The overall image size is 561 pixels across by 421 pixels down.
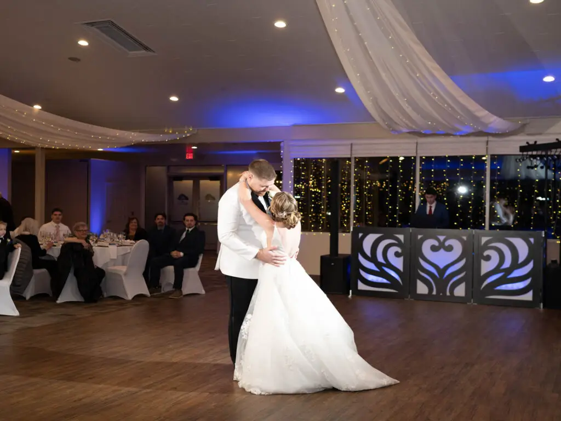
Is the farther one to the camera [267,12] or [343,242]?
[343,242]

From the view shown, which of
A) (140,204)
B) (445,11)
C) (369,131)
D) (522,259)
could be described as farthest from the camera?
(140,204)

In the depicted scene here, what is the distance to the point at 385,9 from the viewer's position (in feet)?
14.9

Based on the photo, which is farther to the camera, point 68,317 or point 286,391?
point 68,317

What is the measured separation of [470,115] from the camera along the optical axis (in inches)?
309

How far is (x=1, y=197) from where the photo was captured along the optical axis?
30.5 feet

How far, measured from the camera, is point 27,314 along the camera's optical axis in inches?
267

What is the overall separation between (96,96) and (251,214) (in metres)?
7.13

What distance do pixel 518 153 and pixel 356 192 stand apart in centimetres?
296

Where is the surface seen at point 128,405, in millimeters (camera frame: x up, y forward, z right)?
(-1220, 3703, -949)

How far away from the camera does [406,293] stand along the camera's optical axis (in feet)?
28.1

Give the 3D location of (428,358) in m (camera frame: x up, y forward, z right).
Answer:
(-1.27, 5.06, 1.27)

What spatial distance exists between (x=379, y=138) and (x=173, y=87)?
388cm

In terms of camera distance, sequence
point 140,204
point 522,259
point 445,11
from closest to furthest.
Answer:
point 445,11
point 522,259
point 140,204

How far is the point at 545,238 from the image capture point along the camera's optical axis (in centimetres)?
841

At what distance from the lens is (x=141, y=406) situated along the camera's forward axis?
3699mm

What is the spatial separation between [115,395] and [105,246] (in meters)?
4.46

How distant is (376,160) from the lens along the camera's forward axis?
442 inches

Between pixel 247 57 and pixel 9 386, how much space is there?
17.6ft

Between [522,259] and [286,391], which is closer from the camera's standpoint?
[286,391]

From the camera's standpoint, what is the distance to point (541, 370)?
15.5 ft

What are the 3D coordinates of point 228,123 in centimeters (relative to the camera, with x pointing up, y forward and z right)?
(170, 1155, -102)

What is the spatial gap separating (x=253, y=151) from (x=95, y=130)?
6342 millimetres
